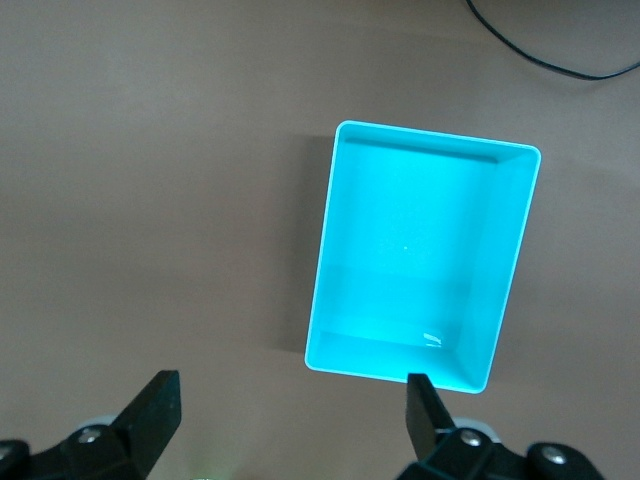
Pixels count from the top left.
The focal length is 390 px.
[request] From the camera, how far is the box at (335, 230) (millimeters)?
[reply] 575
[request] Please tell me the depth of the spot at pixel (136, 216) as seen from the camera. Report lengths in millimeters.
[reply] 588
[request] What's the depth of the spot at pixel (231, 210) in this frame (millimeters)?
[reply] 579
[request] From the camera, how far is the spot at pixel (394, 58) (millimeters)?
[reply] 528
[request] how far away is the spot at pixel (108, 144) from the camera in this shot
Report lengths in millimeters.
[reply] 570
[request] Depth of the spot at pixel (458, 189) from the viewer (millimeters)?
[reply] 556
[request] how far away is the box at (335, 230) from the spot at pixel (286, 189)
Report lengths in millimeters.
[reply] 94
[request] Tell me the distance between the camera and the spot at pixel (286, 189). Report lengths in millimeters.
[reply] 569
